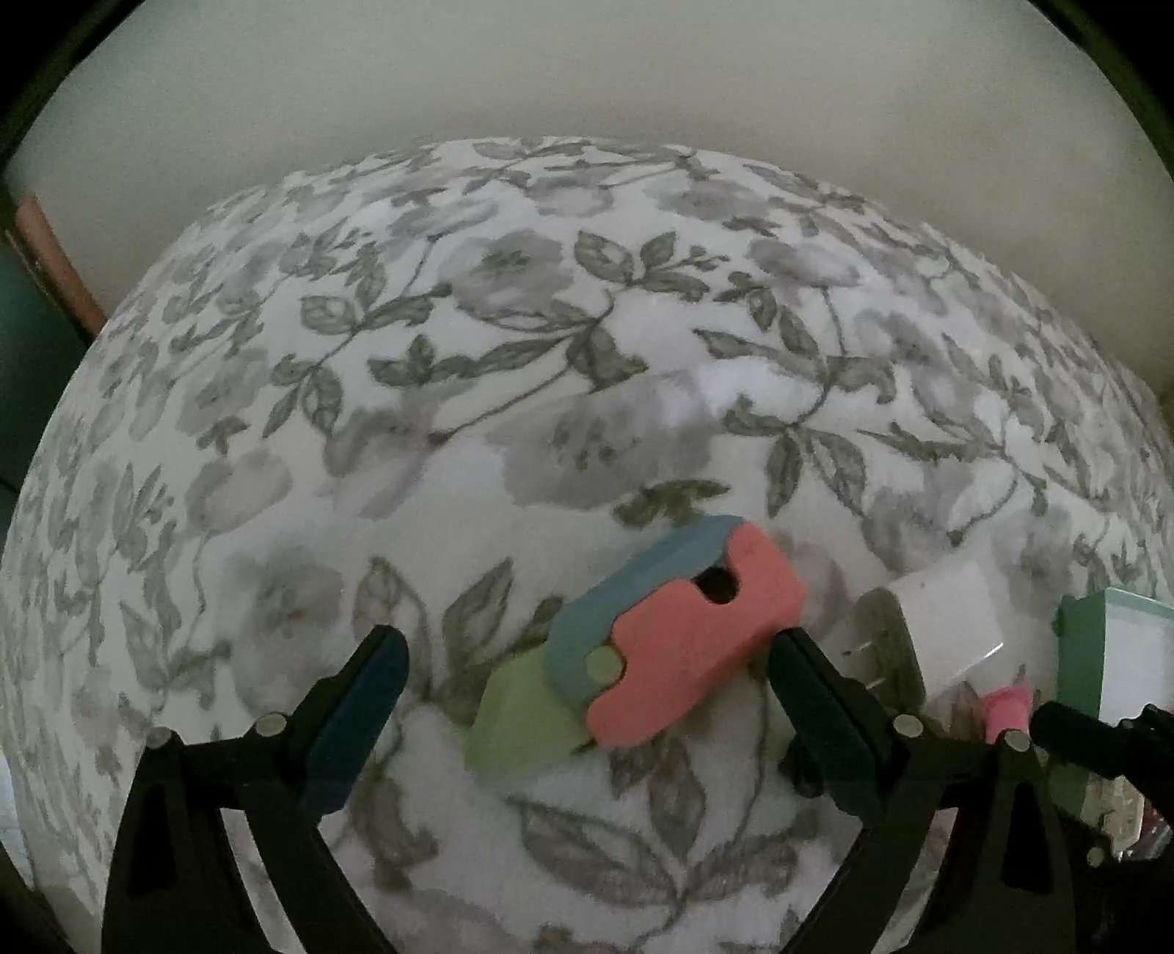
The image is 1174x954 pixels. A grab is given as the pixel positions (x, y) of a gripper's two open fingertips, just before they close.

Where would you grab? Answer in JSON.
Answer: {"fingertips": [[556, 571], [683, 754]]}

